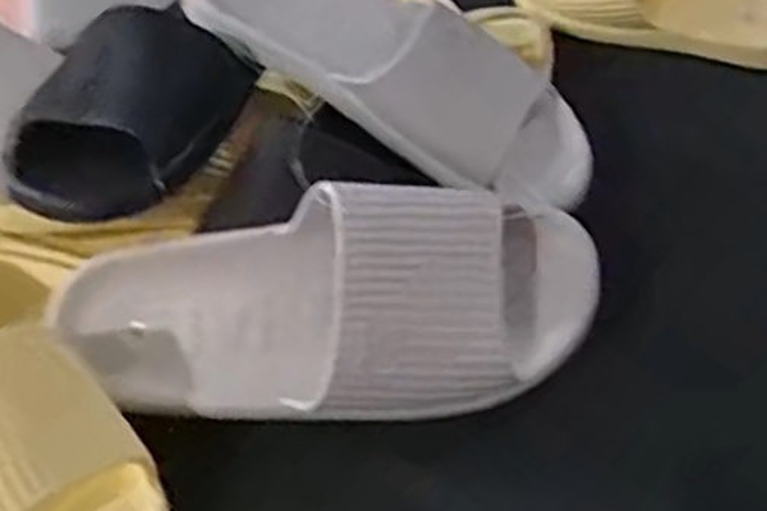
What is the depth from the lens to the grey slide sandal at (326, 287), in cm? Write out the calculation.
Opposite edges: (52, 305), (597, 301)
Real size parallel to the image plane ~ 27.2 cm
Size in pixels = sqrt((597 - 52)**2 + (305 - 301)**2) = 545 px
Focal length ~ 900 px
Distance from the camera = focal length * real size / size in pixels = 900 * 27.2 / 545 = 44.9 cm
